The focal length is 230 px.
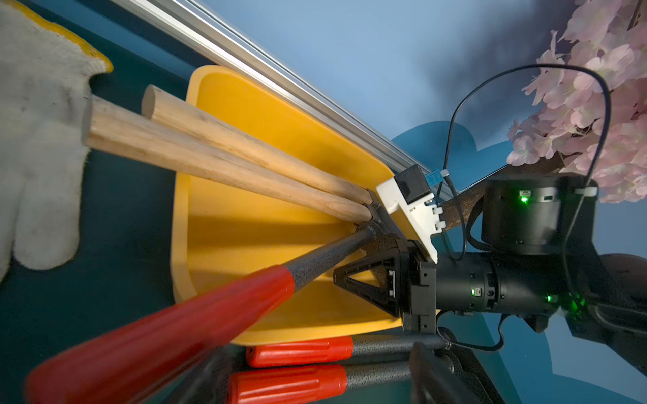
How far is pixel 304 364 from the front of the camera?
20.8cm

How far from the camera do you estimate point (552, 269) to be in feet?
0.616

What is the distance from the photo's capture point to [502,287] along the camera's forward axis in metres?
0.196

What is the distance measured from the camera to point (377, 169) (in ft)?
1.208

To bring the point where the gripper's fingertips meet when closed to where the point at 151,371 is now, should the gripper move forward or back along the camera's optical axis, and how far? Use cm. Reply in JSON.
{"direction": "back", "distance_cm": 2.3}

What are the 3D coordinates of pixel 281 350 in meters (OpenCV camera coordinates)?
(-0.032, 0.103, 0.190)

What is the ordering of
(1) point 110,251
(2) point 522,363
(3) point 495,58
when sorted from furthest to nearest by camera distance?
1. (2) point 522,363
2. (3) point 495,58
3. (1) point 110,251

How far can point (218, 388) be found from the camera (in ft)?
0.264

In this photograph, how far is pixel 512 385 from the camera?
0.565 m

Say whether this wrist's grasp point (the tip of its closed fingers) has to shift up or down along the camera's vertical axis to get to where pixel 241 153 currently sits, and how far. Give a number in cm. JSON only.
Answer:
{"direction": "up", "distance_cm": 9.9}

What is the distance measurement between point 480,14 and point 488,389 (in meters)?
0.468

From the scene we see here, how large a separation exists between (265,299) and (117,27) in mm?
297

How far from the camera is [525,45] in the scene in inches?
13.51

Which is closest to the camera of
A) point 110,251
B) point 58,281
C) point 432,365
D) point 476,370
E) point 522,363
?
point 432,365

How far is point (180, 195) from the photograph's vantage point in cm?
14.3

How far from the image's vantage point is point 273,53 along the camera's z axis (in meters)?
0.285

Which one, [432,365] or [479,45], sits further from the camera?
[479,45]

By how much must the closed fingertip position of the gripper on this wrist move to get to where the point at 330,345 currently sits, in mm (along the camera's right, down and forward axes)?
(11, 64, 126)

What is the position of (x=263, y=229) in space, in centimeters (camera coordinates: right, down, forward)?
(-6.3, 1.1, 25.5)

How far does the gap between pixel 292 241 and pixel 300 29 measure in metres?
0.238

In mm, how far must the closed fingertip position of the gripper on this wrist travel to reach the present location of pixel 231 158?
129

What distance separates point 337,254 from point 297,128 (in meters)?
0.172

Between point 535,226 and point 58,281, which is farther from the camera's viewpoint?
point 535,226

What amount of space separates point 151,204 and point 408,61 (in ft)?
1.206

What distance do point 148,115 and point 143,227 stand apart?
0.291ft

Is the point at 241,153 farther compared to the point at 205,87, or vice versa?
the point at 205,87

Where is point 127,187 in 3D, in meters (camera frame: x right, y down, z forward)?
(-0.157, -0.026, 0.186)
